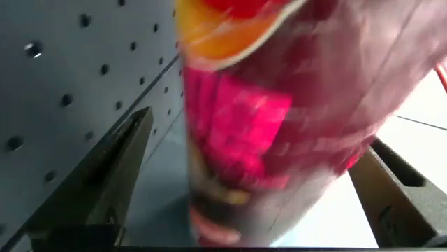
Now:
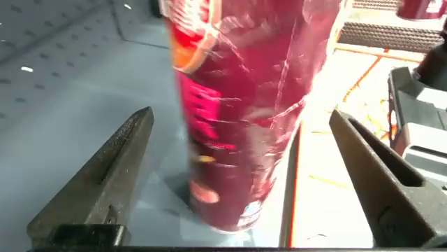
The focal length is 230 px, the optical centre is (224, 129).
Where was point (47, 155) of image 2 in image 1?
out of view
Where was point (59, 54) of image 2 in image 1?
[160, 98]
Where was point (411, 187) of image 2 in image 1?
on the gripper
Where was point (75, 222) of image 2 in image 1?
on the gripper
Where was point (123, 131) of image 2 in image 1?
on the gripper
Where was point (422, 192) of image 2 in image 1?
on the gripper
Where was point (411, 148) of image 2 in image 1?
out of view
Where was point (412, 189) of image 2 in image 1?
on the gripper
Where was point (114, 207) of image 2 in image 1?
on the gripper
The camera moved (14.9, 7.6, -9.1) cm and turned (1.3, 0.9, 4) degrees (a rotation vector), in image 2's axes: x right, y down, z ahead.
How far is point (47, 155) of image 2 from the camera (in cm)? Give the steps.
In image 1: out of view, so can't triangulate
Estimated depth ≈ 21.4 cm
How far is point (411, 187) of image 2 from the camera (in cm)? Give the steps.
In image 1: it moves with the camera, so can't triangulate
Estimated depth ≈ 7.7 cm
